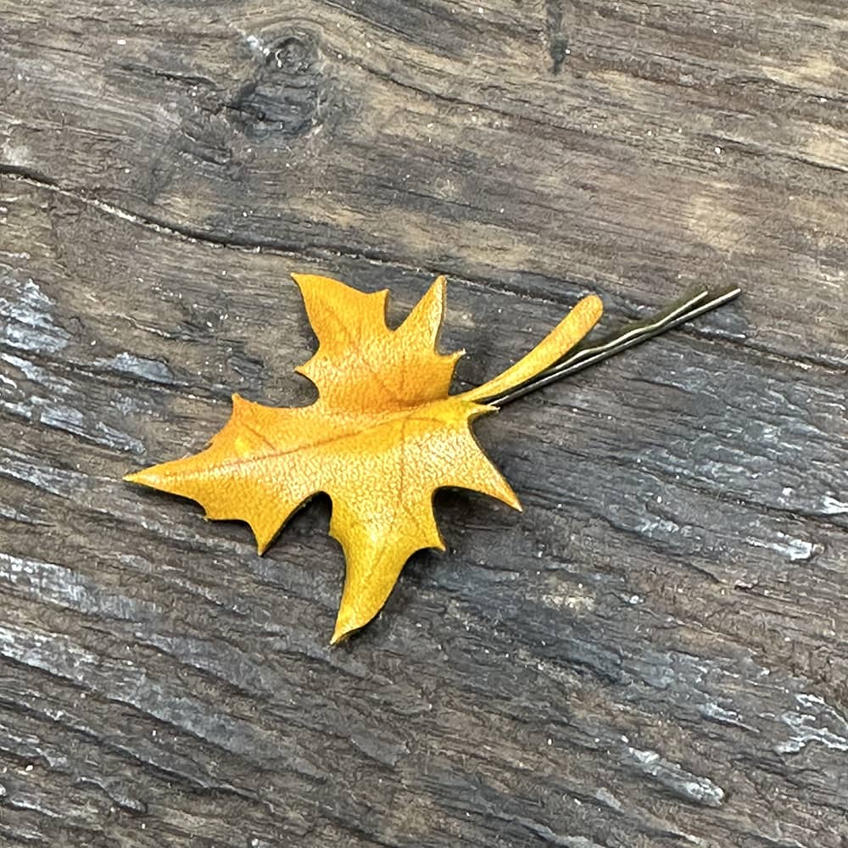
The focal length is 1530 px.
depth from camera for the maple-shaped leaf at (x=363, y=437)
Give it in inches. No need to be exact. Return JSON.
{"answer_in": 7}
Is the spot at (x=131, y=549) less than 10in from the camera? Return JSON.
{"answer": true}
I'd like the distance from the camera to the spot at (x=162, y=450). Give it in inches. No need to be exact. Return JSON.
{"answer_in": 8}
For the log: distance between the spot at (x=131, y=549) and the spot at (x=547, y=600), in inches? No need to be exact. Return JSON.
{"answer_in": 2}
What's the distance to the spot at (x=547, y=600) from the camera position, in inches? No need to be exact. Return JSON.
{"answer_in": 7}
